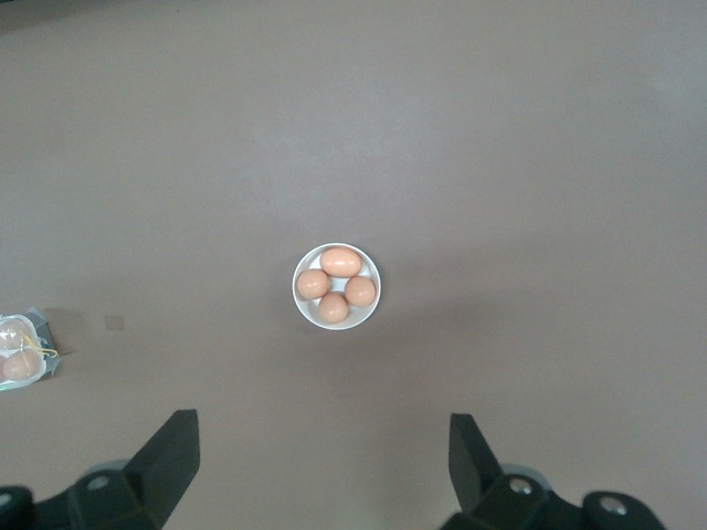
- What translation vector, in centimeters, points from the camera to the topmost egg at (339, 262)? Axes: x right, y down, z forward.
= (-2.2, -0.6, 57.0)
